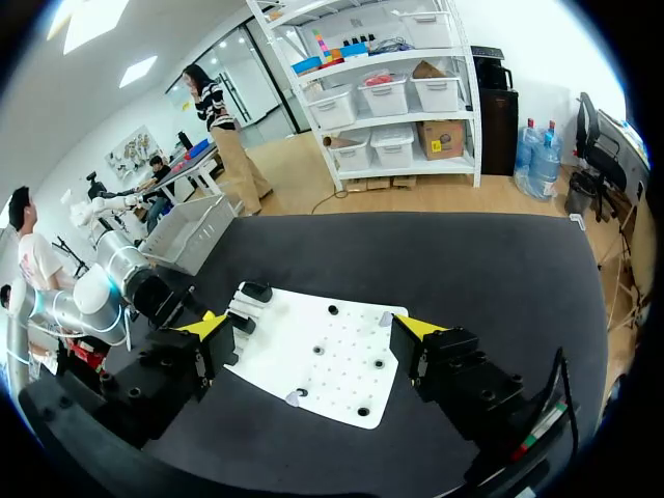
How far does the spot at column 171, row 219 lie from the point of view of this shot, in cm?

Approx. 68.4 centimeters.

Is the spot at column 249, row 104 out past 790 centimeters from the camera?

No.

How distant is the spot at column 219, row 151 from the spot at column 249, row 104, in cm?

Approx. 226.6 centimeters.

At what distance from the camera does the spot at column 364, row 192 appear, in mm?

Approx. 1687 millimeters.

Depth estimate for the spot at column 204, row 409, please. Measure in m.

Approx. 0.242 meters.

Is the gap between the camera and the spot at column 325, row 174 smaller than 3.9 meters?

Yes.

